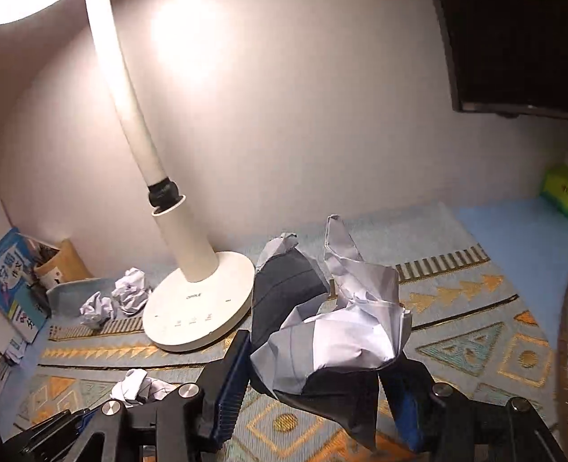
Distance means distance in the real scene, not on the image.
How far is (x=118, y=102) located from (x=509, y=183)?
1.691ft

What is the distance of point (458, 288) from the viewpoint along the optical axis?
0.734ft

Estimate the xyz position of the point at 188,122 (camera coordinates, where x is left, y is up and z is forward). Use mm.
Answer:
(121, 137, 315)

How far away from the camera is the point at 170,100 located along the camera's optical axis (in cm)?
30.0

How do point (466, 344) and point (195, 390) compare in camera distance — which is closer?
point (195, 390)

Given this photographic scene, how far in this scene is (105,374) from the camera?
0.254 meters

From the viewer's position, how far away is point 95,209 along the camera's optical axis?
1.238ft

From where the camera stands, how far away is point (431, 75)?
263 mm

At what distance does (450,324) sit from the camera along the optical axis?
19.4 cm

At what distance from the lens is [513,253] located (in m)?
0.233

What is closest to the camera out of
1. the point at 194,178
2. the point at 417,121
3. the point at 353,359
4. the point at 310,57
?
the point at 353,359

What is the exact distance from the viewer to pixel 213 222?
14.85 inches

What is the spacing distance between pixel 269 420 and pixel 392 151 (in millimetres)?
317

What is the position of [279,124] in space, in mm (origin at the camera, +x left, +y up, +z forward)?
(7, 127, 313)

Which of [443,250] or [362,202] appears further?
[362,202]

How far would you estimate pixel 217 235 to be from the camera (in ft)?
1.266

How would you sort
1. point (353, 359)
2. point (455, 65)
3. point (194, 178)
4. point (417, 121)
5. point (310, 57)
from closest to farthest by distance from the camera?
point (353, 359), point (455, 65), point (310, 57), point (417, 121), point (194, 178)

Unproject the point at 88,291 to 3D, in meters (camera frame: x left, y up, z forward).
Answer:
(0.349, -0.092, 0.391)

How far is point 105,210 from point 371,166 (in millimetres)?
401

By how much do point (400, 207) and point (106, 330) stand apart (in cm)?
45.5

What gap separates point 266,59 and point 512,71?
0.841ft

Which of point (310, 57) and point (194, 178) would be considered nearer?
point (310, 57)

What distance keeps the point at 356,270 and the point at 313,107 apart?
0.862ft
